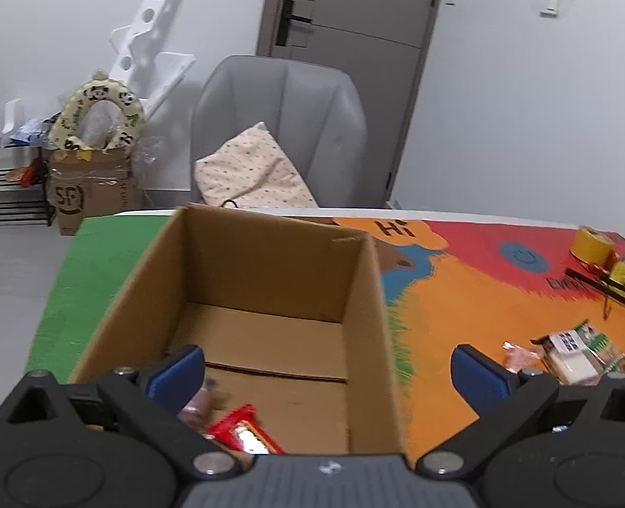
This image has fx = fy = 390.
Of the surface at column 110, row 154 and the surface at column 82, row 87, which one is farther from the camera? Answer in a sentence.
I'd go with the surface at column 110, row 154.

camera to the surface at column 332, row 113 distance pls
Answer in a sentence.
The depth is 3.4ft.

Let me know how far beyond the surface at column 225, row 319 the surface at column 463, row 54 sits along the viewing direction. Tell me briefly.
Roughly 4.0ft farther from the camera.

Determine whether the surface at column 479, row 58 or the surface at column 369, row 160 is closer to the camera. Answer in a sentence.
The surface at column 479, row 58 is closer.

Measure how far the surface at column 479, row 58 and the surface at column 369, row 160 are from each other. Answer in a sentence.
They're about 2.9ft apart.

